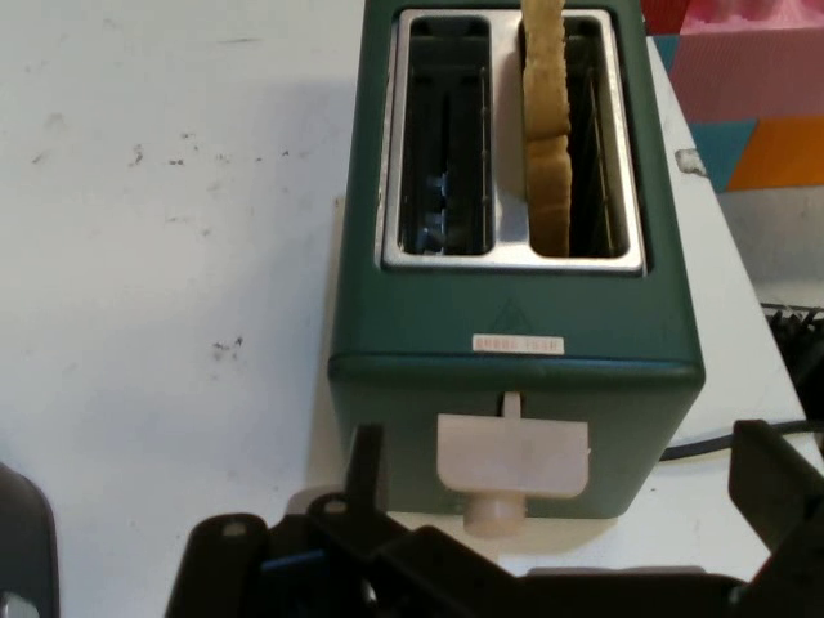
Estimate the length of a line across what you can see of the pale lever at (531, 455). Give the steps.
True size ~ 5.1 cm
Edges: (444, 485), (587, 436)
Apparent size = sqrt((587 - 444)**2 + (485 - 436)**2) = 151 px
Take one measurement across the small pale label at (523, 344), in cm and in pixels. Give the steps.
True size ~ 3.0 cm
Edges: (471, 343), (563, 346)
Apparent size = sqrt((563 - 471)**2 + (346 - 343)**2) = 92 px
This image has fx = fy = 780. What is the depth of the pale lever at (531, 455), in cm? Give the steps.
Distance from the camera = focal length * true size / apparent size = 780 * 5.1 / 151 = 26.3 cm
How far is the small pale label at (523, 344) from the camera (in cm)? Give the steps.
Distance from the camera = focal length * true size / apparent size = 780 * 3.0 / 92 = 25.4 cm
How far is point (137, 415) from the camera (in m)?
0.432
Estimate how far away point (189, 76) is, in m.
0.572
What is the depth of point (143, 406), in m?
0.434
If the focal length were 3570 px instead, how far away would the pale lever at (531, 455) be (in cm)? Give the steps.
Distance from the camera = focal length * true size / apparent size = 3570 * 5.1 / 151 = 120.6 cm
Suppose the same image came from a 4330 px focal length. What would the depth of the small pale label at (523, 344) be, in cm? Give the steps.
Distance from the camera = focal length * true size / apparent size = 4330 * 3.0 / 92 = 141.2 cm
